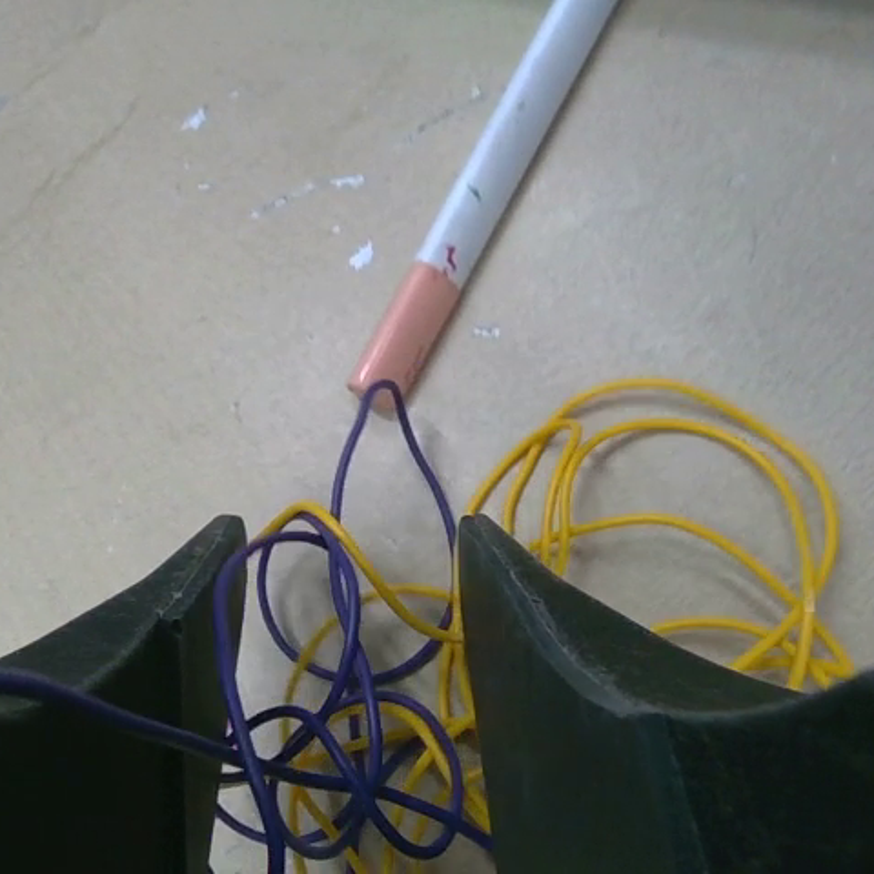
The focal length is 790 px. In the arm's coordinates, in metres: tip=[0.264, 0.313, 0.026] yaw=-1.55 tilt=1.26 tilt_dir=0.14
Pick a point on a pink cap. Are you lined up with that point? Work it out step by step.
Pink cap: at (410, 328)
Where the gripper would land if lowered vertically: (380, 548)
Error right in the picture ≈ 0.011 m
Error up in the picture ≈ 0.044 m
Picture right, in the arm's axes = (cos(yaw), sin(yaw)) = (cos(-1.55), sin(-1.55)) = (0.021, -1.000)
Picture up, in the arm's axes = (-sin(yaw), cos(yaw)) = (1.000, 0.021)
Move = error right * picture right + error up * picture up = 0.011 * (0.021, -1.000) + 0.044 * (1.000, 0.021) = (0.044, -0.010) m
Target = tip + move = (0.264, 0.313) + (0.044, -0.010) = (0.308, 0.303) m
Distance to move = sqrt(0.044^2 + (-0.010)^2) = 0.045 m
Lined up (within 0.02 m)? 0.045 >= 0.02, so no
